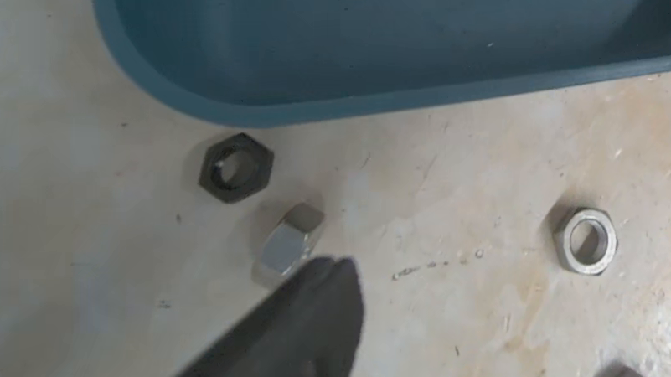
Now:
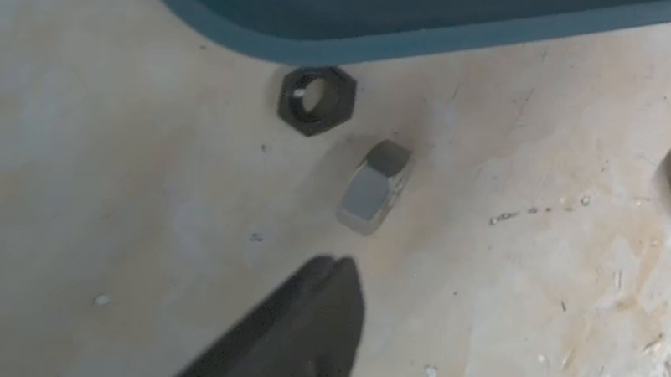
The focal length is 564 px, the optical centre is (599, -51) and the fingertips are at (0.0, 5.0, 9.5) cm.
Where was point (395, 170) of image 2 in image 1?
[310, 228]
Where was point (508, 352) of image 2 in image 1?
out of view
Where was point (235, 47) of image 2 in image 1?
[184, 110]
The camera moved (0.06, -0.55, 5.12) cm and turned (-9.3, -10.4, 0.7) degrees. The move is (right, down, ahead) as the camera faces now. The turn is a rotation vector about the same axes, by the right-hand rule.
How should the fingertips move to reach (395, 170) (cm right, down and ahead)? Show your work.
In image 1: (310, 228)
Lens distortion: small, but non-square pixels can throw off triangulation
Estimated depth ≈ 17.0 cm
Right of the camera ≈ -6.2 cm
Down from the camera ≈ 6.2 cm
From the fingertips = (right, down, depth) − fingertips = (-6.2, 6.2, 17.0) − (0.0, 5.0, 9.5) = (-6.2, 1.2, 7.5) cm
Between the fingers? no
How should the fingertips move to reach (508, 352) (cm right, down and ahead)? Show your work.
In image 1: out of view, so can't triangulate
Estimated depth ≈ 18.2 cm
Right of the camera ≈ -3.0 cm
Down from the camera ≈ 12.2 cm
From the fingertips = (right, down, depth) − fingertips = (-3.0, 12.2, 18.2) − (0.0, 5.0, 9.5) = (-3.0, 7.2, 8.7) cm
Between the fingers? no
